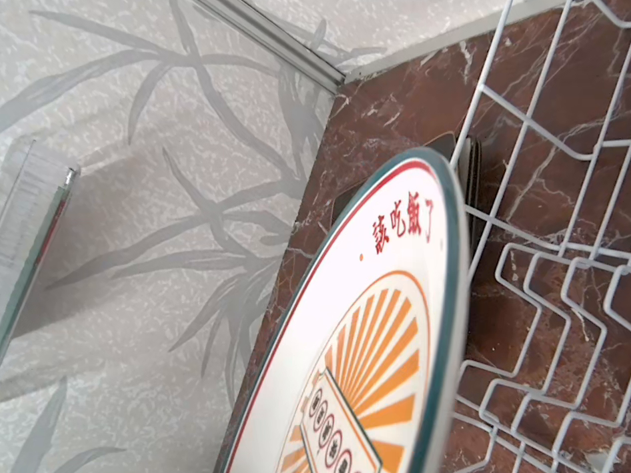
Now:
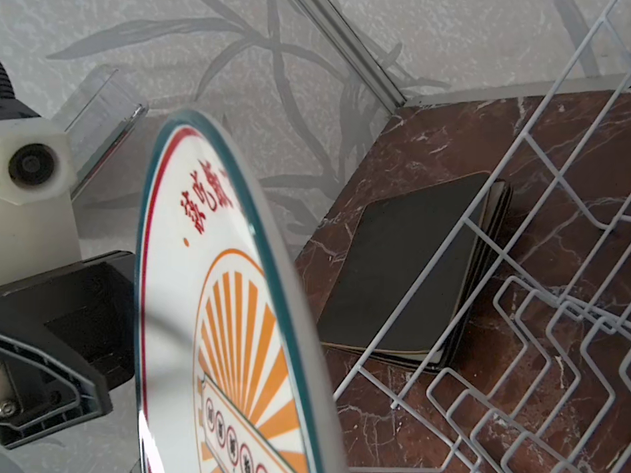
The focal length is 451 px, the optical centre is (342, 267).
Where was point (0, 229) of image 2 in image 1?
moved
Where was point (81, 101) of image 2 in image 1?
[7, 182]
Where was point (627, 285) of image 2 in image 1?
[628, 214]
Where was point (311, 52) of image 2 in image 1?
[234, 56]
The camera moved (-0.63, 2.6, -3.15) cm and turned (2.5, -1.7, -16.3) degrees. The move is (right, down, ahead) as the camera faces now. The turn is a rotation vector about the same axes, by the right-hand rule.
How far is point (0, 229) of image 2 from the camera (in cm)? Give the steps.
Same point in image 1: it moved, so can't triangulate
Estimated depth ~ 21.7 cm
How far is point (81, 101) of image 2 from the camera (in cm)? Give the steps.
Same point in image 1: (7, 182)
Lens distortion: small, but non-square pixels can throw off triangulation
Estimated depth ~ 62.3 cm
